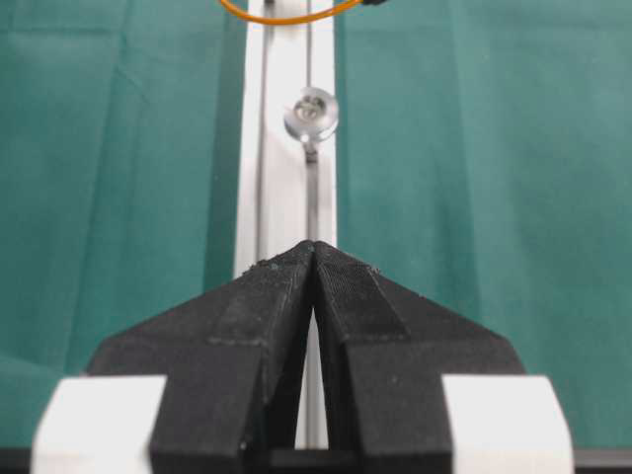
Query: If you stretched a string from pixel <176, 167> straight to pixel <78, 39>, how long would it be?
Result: Best guess: 14.8 cm.
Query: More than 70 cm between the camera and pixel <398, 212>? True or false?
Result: false
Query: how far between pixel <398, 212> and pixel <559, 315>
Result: Somewhere around 11.9 cm.
